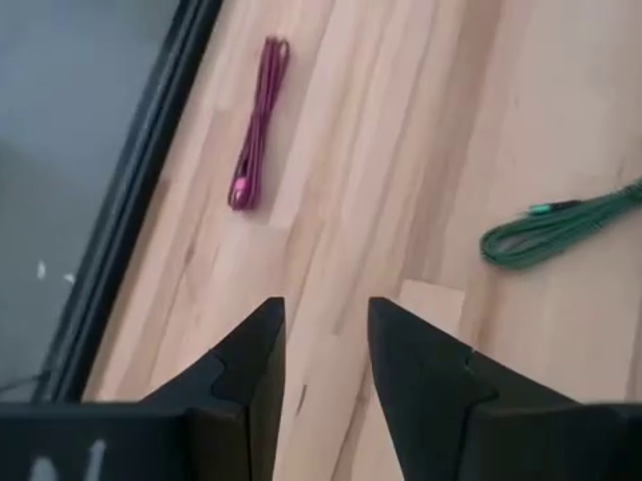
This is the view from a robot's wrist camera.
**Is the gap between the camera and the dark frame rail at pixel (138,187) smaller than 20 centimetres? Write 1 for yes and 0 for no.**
0

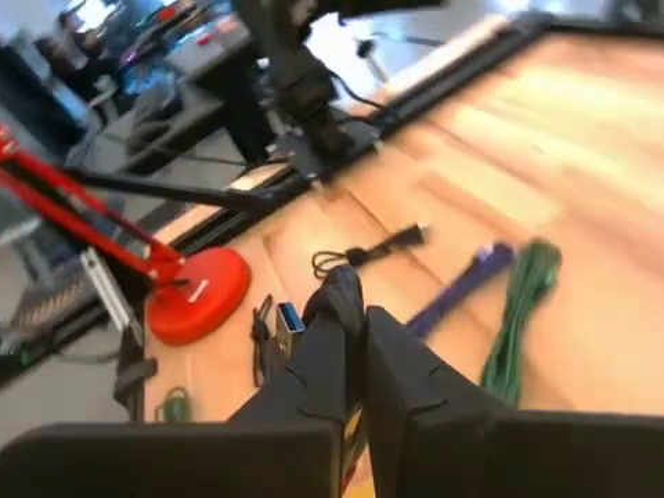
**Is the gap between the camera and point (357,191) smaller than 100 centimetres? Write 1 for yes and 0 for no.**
1

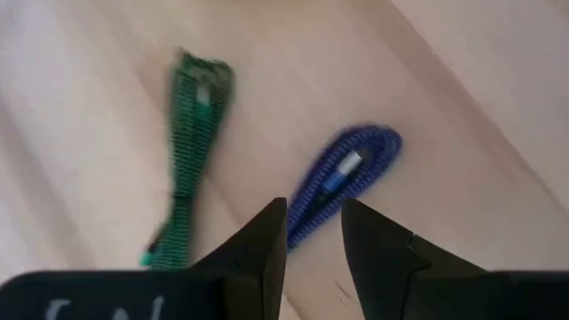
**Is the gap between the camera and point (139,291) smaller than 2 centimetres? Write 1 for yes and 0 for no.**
0

